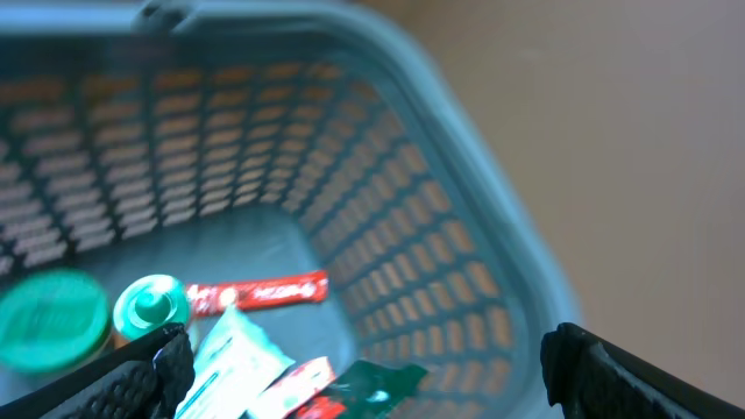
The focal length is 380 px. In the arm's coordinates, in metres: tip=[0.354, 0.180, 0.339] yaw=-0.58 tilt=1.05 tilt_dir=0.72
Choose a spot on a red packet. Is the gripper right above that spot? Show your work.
Red packet: pixel (300, 289)
Spot straight below the gripper: (225, 402)
Offset right in the image ≈ 0.058 m
Offset up in the image ≈ 0.114 m
Image right, in the arm's axes = (cos(yaw), sin(yaw)) = (cos(-0.58), sin(-0.58)) = (0.836, -0.548)
Image up, in the arm's axes = (-sin(yaw), cos(yaw)) = (0.548, 0.836)
Move = offset right * image right + offset up * image up = 0.058 * (0.836, -0.548) + 0.114 * (0.548, 0.836) = (0.111, 0.064) m
Goal = tip + move = (0.354, 0.180) + (0.111, 0.064) = (0.465, 0.244) m
Length of the move = sqrt(0.111^2 + 0.064^2) = 0.128 m
Lined up (within 0.02 m)? 0.128 >= 0.02, so no
